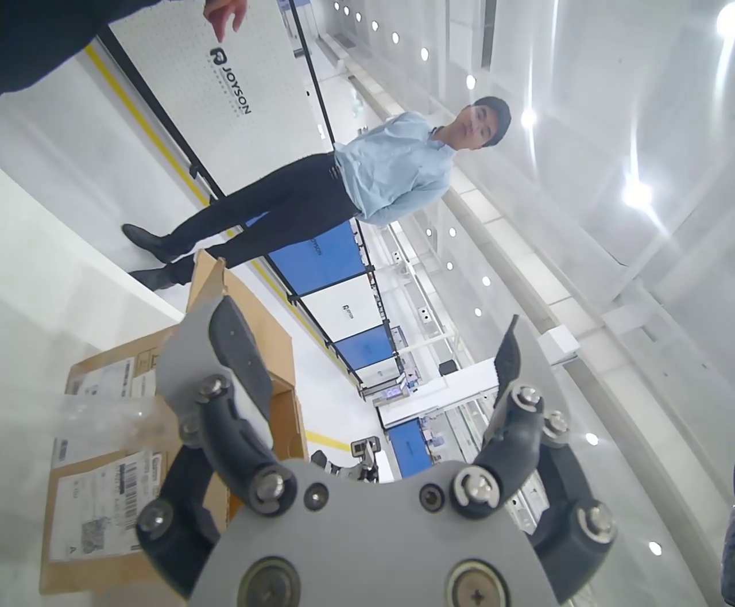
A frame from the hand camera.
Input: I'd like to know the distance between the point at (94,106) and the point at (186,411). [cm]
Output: 205.0 centimetres
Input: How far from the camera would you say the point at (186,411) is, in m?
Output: 0.075 metres
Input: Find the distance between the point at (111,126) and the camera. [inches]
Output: 52.2 inches
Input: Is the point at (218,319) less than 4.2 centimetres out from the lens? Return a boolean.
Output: false
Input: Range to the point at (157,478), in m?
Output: 0.229 metres
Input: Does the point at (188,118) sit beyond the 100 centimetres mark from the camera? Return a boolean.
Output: true
